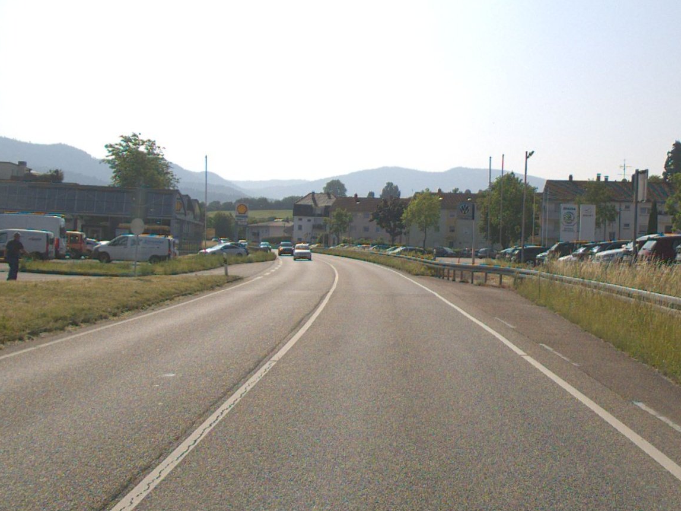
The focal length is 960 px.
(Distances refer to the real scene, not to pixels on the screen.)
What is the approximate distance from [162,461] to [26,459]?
1060 mm

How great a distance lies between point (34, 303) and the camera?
2114cm

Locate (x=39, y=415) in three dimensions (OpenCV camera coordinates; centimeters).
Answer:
(-276, 140, 917)

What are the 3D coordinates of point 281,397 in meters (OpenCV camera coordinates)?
(-0.60, 1.40, 10.00)

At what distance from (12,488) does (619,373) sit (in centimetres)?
798

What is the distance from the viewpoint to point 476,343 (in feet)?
51.2

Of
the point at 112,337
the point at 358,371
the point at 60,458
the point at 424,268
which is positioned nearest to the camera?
the point at 60,458

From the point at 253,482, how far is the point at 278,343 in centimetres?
911

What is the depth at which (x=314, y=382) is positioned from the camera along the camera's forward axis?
1110cm

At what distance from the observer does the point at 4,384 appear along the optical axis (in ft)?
37.5

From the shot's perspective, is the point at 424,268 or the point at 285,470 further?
the point at 424,268

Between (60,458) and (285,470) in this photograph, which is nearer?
(285,470)

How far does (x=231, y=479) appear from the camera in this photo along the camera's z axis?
6.56 metres

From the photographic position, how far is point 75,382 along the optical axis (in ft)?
37.3

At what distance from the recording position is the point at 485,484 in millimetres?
6434

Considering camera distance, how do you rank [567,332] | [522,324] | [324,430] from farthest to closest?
[522,324] → [567,332] → [324,430]

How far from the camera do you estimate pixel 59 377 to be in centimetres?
1190

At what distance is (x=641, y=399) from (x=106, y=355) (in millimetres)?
7838

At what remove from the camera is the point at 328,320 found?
68.2 feet

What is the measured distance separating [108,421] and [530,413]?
3.82 metres

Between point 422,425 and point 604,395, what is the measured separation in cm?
271

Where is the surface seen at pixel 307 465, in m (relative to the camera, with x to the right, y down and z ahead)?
(-0.23, 1.43, 6.92)

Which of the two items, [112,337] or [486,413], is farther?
[112,337]
